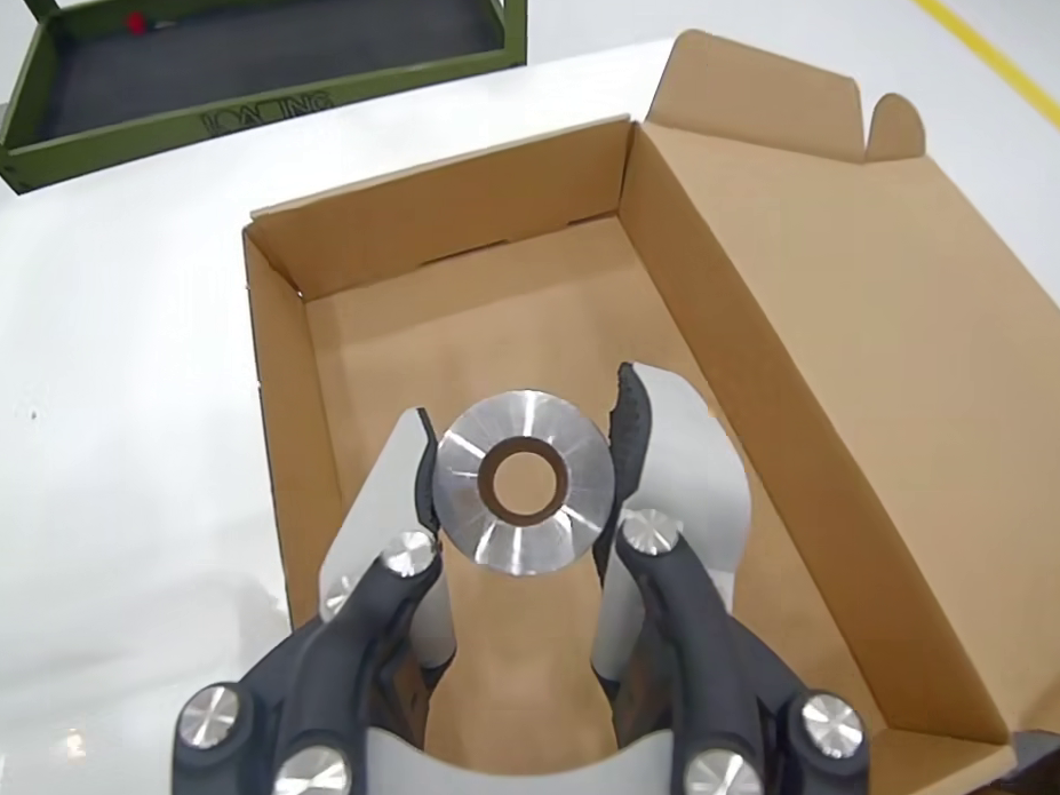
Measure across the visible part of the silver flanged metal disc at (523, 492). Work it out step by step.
Real span ≈ 3.8 cm
Endpoints: (523, 390), (523, 575)
Span in the image = 575 - 390 = 185 px
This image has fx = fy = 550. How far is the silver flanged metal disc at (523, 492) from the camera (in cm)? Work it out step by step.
Depth = focal length * real span / span in the image = 550 * 3.8 / 185 = 11.3 cm
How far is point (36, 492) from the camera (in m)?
0.285
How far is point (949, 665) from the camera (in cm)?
18.1
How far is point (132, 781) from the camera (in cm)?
22.6
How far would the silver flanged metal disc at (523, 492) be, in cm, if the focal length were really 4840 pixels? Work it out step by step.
Depth = focal length * real span / span in the image = 4840 * 3.8 / 185 = 99.4 cm
